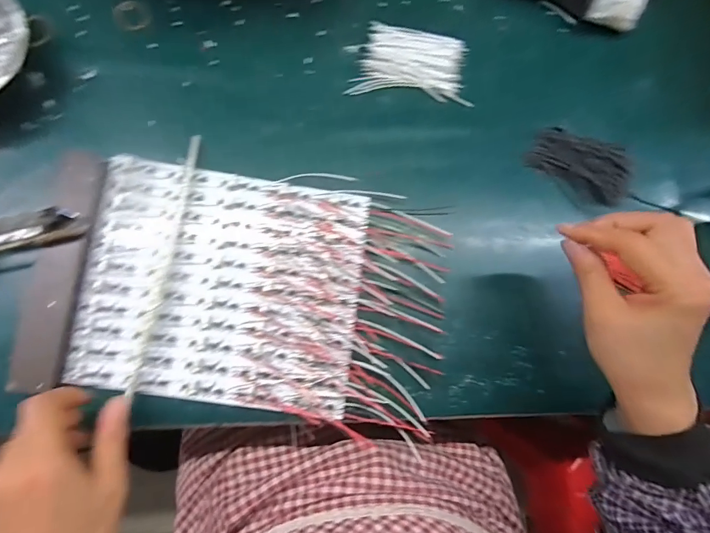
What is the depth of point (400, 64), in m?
0.384
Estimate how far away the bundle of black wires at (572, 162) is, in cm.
38.0
